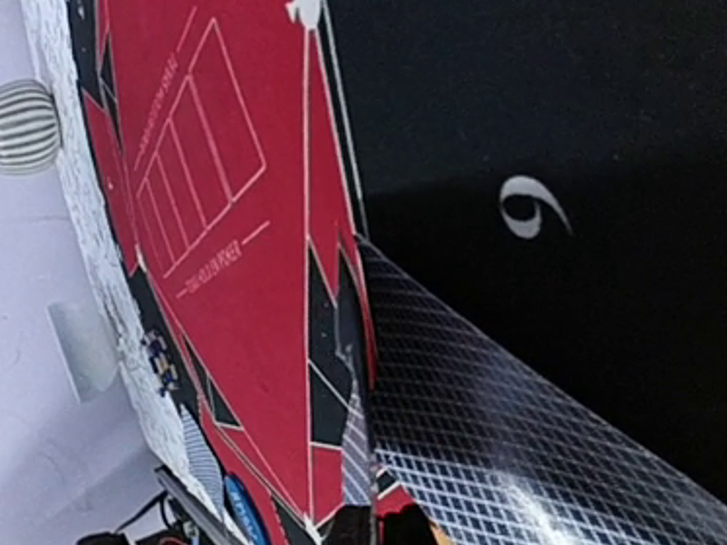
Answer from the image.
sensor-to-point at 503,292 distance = 0.102 m
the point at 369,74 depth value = 0.114 m
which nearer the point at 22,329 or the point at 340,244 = the point at 340,244
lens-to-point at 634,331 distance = 0.081 m
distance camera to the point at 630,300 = 0.080 m
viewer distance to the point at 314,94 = 0.134 m
